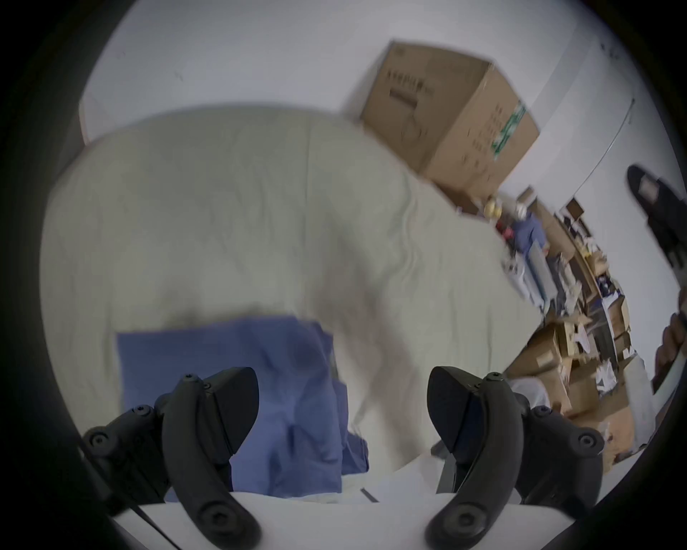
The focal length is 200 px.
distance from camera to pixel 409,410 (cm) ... 22
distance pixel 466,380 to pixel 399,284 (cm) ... 26
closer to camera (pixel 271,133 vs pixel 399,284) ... pixel 399,284
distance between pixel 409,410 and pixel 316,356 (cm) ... 15
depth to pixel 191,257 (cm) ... 22
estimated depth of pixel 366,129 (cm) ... 78
